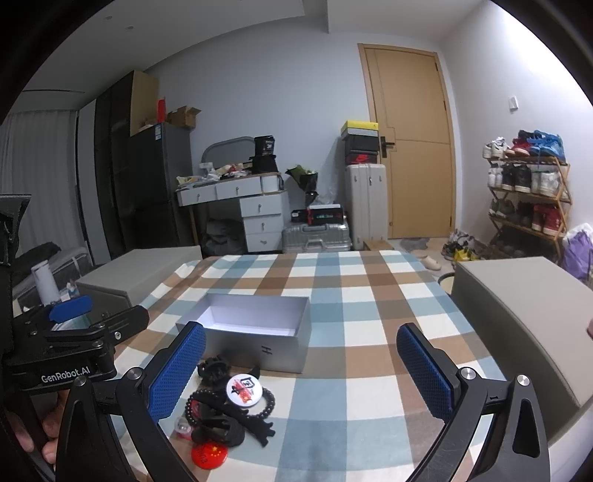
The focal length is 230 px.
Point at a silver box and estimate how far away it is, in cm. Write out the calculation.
Location: (299, 238)
Endpoints: (282, 239), (349, 236)
Apparent size = sqrt((349 - 282)^2 + (239 - 236)^2) = 67 px
Real size: about 46.7 cm
Depth = focal length * real size / apparent size = 230 * 46.7 / 67 = 160.3 cm
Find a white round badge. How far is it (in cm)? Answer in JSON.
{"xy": [244, 389], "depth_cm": 23.2}
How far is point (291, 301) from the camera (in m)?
0.35
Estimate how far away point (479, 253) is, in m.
1.45
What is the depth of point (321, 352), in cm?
31.0
